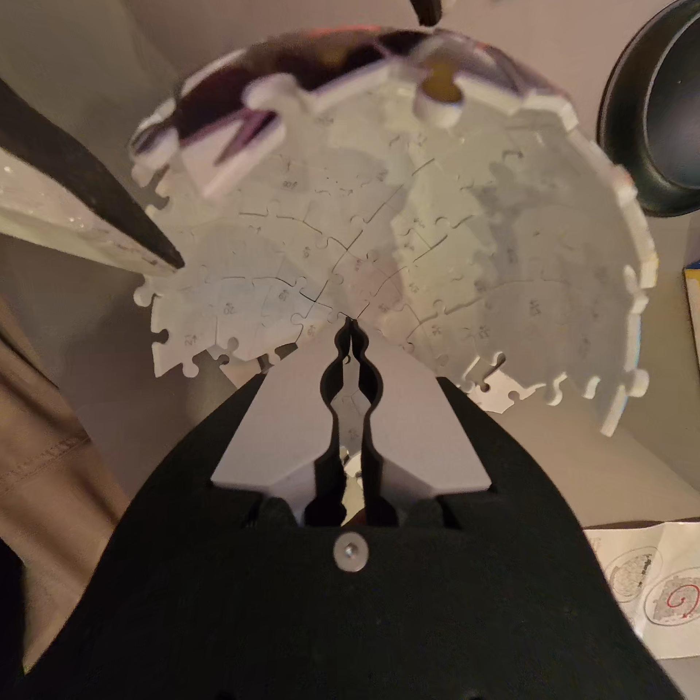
Question: Compare the depth of point (241, 11) and the instruction sheet near (651, 591). Which is farther? Reply in plain English.
Answer: Probably the instruction sheet near (651, 591).

Question: Which one is more distant from the lens: point (101, 109) or point (174, 214)? Reply in plain English.
Answer: I think point (101, 109).

Question: How much distance separates the camera from point (488, 158)? Reply in plain English.
Answer: It's roughly 7.4 cm from the lens.

Question: the camera and point (204, 443) more than 20 cm apart? Yes or no?
Answer: No.

